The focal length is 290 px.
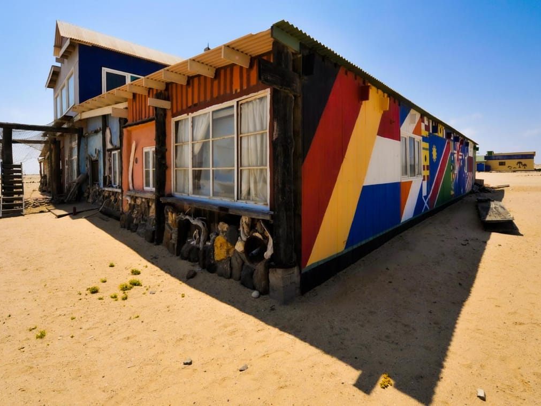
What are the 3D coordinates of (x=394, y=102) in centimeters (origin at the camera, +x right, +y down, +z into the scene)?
(311, -254, 756)

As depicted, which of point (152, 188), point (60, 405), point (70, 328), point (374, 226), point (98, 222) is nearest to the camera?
point (60, 405)

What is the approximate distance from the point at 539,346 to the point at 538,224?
676 centimetres

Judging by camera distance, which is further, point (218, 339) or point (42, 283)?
point (42, 283)

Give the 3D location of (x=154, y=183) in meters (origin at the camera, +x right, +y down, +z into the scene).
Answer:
(-3.13, -0.53, 7.77)

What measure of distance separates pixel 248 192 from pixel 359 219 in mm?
2512

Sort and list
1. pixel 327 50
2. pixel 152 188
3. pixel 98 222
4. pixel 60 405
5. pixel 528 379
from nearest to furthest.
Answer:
pixel 60 405
pixel 528 379
pixel 327 50
pixel 152 188
pixel 98 222

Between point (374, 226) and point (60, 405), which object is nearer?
point (60, 405)

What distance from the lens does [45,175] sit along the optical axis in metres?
22.3

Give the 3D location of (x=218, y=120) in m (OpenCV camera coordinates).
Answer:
(-1.01, -1.57, 5.59)

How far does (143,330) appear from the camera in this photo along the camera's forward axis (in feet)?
11.9

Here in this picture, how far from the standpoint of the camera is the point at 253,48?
175 inches

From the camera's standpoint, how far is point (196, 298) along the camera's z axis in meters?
4.60

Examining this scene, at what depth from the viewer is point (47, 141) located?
16159mm

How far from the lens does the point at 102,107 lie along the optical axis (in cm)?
1024

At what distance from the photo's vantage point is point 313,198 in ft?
15.3

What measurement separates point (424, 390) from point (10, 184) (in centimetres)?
1520

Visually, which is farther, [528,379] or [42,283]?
[42,283]

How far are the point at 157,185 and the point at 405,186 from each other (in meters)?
6.64

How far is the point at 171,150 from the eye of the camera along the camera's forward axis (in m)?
6.86

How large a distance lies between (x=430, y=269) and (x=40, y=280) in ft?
23.2

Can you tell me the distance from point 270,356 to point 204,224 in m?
3.23

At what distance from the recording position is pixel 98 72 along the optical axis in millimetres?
13460
